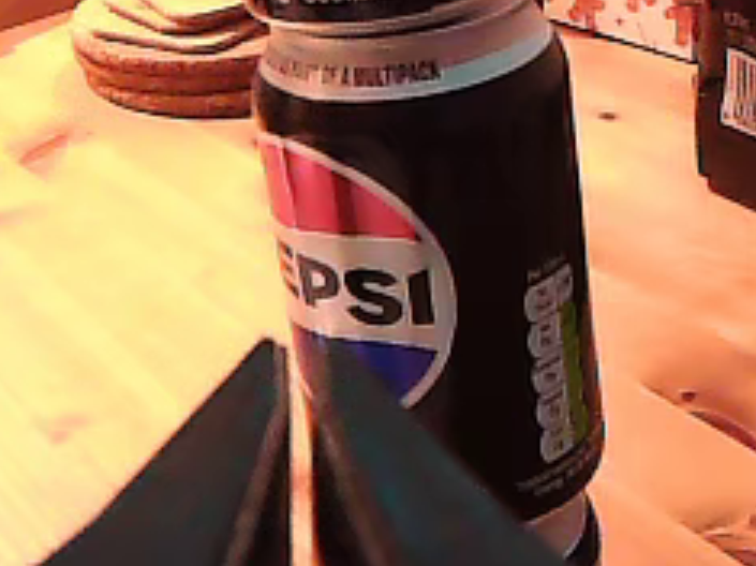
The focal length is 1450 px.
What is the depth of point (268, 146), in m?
0.292
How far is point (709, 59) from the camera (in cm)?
64.9
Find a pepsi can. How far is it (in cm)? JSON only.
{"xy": [416, 149], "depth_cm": 26.9}
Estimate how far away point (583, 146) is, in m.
0.729
